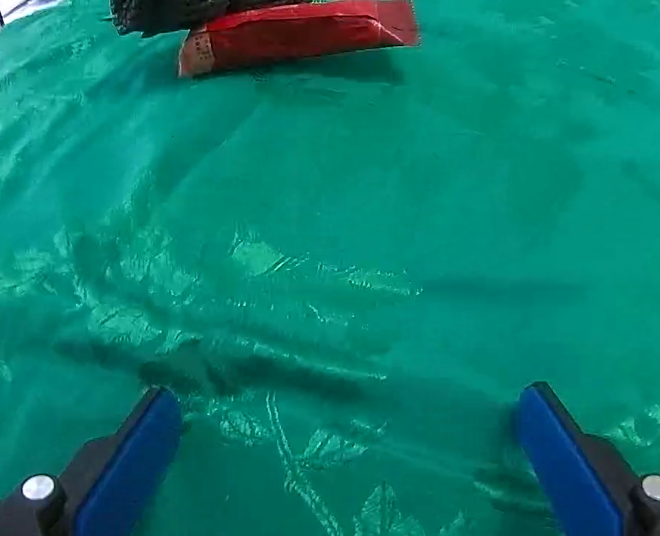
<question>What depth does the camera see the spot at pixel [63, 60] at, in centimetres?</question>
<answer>That's 26.1 centimetres.</answer>
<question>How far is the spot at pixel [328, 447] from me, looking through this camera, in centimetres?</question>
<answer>10.8 centimetres or so.</answer>
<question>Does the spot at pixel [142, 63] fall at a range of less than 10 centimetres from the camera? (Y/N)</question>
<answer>N</answer>
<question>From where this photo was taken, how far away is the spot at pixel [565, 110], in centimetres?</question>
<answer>The depth is 20.7 centimetres.</answer>
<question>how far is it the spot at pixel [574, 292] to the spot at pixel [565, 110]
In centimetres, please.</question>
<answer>Roughly 12.4 centimetres in a straight line.</answer>
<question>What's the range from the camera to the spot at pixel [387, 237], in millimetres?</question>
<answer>Roughly 151 millimetres.</answer>
